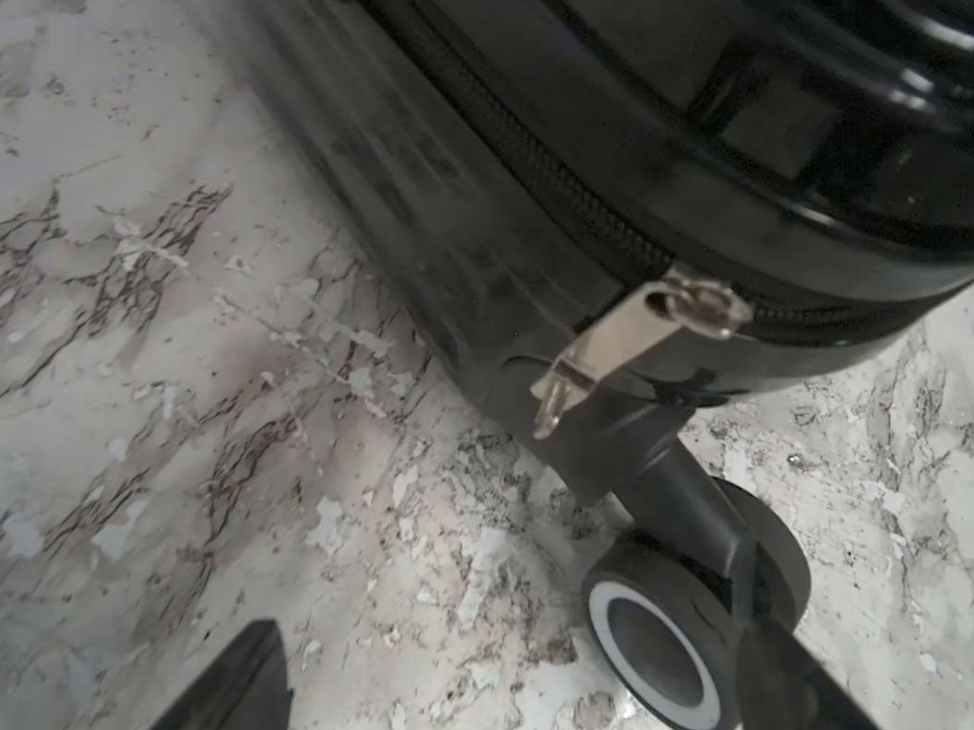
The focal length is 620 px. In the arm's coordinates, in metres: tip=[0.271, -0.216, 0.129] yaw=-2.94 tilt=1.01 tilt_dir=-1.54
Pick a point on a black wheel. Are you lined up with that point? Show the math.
Black wheel: pixel (658, 618)
Where the gripper would land, going straight down: (402, 657)
Error right in the picture ≈ 0.064 m
Error up in the picture ≈ 0.008 m
Picture right, in the arm's axes = (cos(yaw), sin(yaw)) = (cos(-2.94), sin(-2.94)) = (-0.980, -0.200)
Picture up, in the arm's axes = (-sin(yaw), cos(yaw)) = (0.200, -0.980)
Move = error right * picture right + error up * picture up = 0.064 * (-0.980, -0.200) + 0.008 * (0.200, -0.980) = (-0.061, -0.021) m
Goal = tip + move = (0.271, -0.216) + (-0.061, -0.021) = (0.210, -0.237) m
Length of the move = sqrt((-0.061)^2 + (-0.021)^2) = 0.065 m
Lined up (within 0.02 m)? 0.065 >= 0.02, so no
